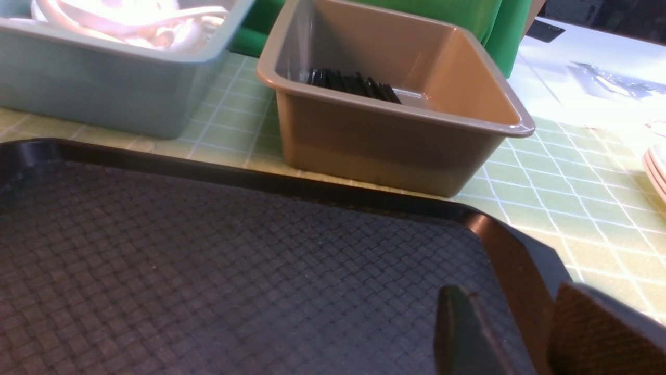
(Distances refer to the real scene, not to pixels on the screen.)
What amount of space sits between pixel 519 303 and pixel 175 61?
299 millimetres

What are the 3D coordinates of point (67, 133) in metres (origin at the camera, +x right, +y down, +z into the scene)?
(-0.234, -0.054, 0.404)

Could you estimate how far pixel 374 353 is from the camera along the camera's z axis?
277 mm

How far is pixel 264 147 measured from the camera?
1.468 ft

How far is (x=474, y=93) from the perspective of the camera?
19.41 inches

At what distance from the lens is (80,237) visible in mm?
306

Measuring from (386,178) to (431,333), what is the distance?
0.16 meters

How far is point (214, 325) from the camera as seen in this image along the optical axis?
0.27 m

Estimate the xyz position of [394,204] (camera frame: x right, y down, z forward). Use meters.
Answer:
(0.044, 0.007, 0.400)

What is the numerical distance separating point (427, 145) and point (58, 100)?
0.31 metres

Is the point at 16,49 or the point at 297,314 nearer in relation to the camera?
the point at 297,314

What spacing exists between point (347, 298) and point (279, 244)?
0.214 ft

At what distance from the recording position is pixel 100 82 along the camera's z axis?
37.8 centimetres

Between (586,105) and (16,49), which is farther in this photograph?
(586,105)

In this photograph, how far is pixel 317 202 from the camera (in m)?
0.39

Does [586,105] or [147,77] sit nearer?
[147,77]

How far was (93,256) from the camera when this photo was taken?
0.968 feet

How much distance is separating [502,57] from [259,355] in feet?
1.77

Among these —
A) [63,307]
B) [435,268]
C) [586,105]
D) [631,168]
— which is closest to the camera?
[63,307]

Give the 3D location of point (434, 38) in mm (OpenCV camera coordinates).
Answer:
(117, -200, 599)

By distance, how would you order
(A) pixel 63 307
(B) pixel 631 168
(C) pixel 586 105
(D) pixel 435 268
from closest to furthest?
(A) pixel 63 307, (D) pixel 435 268, (B) pixel 631 168, (C) pixel 586 105

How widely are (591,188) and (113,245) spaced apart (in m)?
0.46

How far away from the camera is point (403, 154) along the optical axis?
1.314ft
